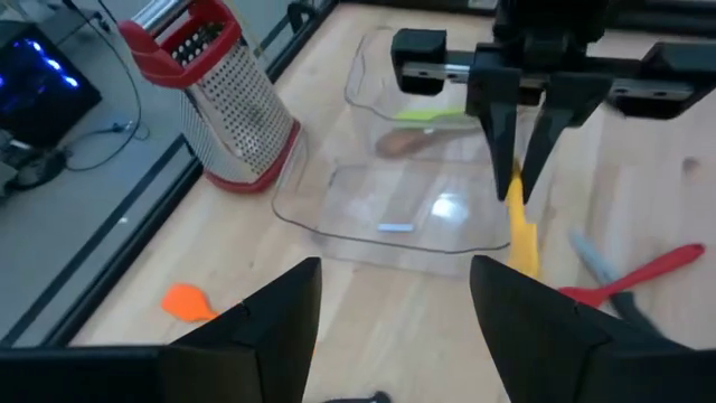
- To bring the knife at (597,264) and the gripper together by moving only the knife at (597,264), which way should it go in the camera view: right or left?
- Left
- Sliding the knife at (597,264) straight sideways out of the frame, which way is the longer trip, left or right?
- Left
